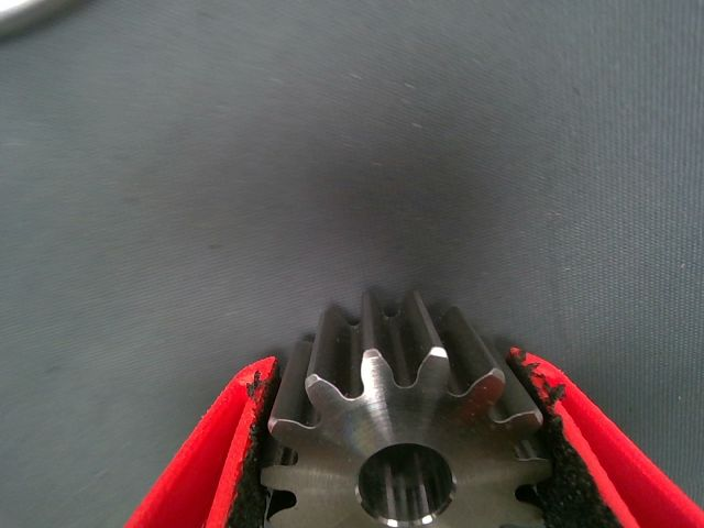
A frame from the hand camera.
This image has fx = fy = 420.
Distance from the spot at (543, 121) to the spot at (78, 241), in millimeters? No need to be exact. 105 millimeters
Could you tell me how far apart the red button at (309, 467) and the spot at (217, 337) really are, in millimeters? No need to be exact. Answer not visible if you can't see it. not visible
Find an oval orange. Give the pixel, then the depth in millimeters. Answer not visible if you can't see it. not visible
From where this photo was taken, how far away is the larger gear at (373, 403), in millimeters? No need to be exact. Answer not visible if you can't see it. 69 millimeters
